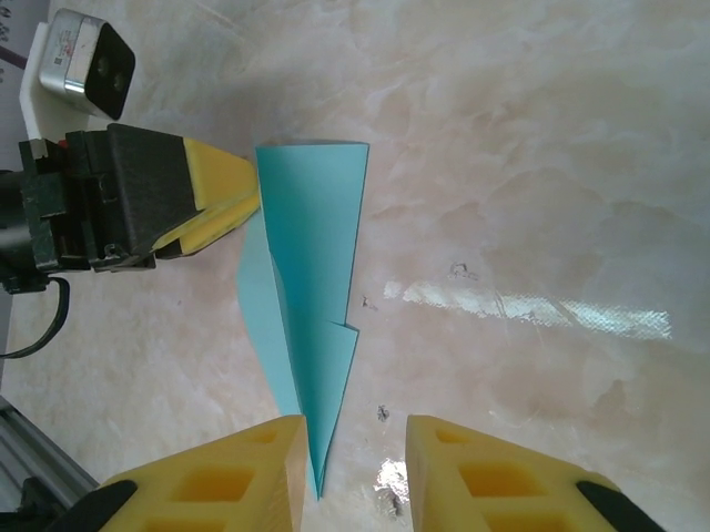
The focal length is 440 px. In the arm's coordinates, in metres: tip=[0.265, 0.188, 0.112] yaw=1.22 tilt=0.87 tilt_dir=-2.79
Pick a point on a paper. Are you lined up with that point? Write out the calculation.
Paper: at (294, 274)
Spot straight below the gripper: (513, 393)
Offset right in the picture ≈ -0.125 m
Offset up in the picture ≈ 0.062 m
Picture right, in the arm's axes = (cos(yaw), sin(yaw)) = (cos(1.22), sin(1.22)) = (0.344, 0.939)
Picture up, in the arm's axes = (-sin(yaw), cos(yaw)) = (-0.939, 0.344)
Move = offset right * picture right + offset up * picture up = -0.125 * (0.344, 0.939) + 0.062 * (-0.939, 0.344) = (-0.101, -0.096) m
Goal = tip + move = (0.265, 0.188) + (-0.101, -0.096) = (0.164, 0.092) m
Distance to move = sqrt((-0.101)^2 + (-0.096)^2) = 0.139 m
Lined up (within 0.02 m)? 0.139 >= 0.02, so no
